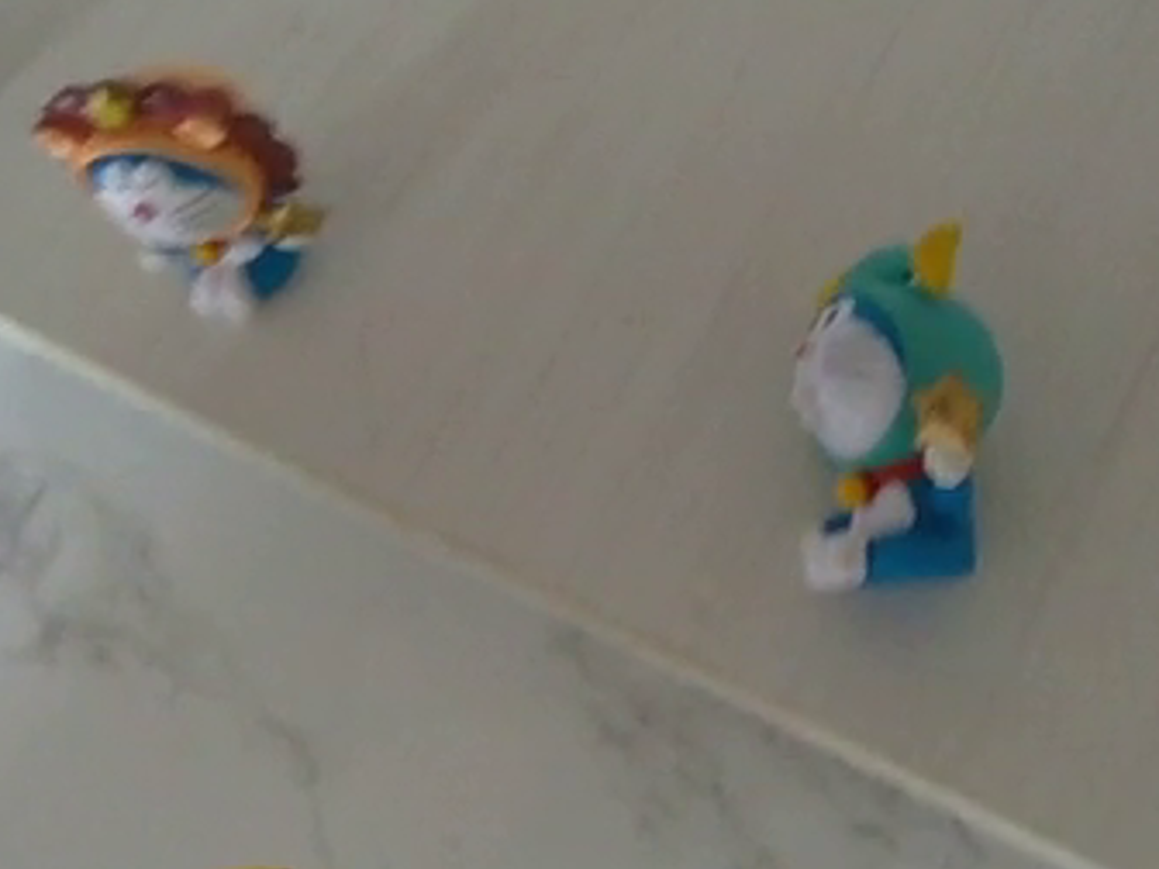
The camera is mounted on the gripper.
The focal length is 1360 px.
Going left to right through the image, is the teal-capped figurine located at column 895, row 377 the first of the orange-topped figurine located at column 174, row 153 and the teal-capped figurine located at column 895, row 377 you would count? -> No.
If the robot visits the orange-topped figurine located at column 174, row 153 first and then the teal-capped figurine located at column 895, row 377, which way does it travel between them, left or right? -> Right.
